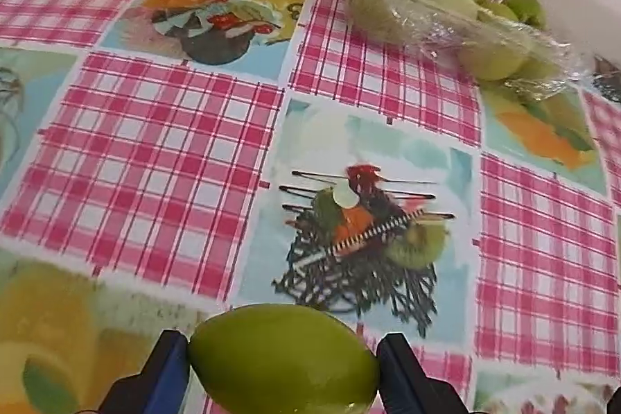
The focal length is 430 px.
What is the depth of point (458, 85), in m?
0.26
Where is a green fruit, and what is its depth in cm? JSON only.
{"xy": [291, 373], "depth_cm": 9.8}
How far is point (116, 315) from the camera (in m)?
0.18
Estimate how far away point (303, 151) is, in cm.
22.0
